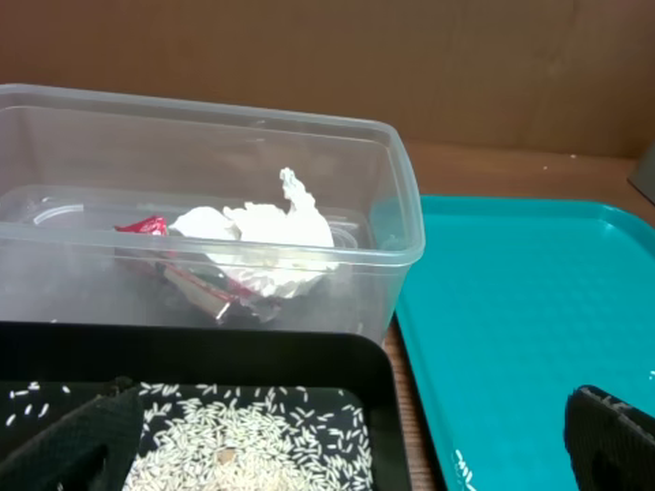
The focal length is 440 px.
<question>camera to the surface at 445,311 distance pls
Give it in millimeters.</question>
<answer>340 millimeters</answer>
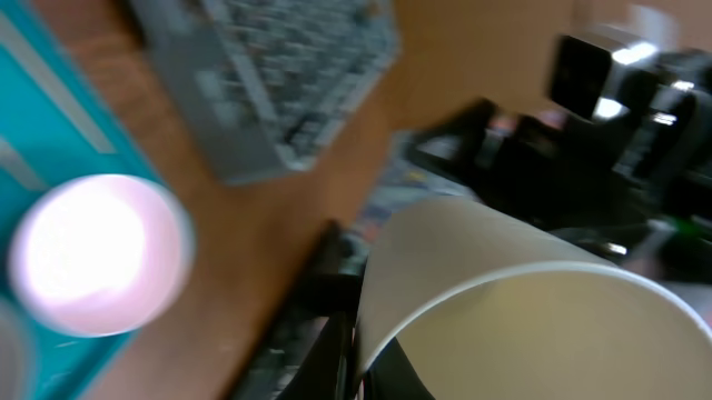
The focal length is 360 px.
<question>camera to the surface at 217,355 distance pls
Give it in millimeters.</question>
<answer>407 millimeters</answer>
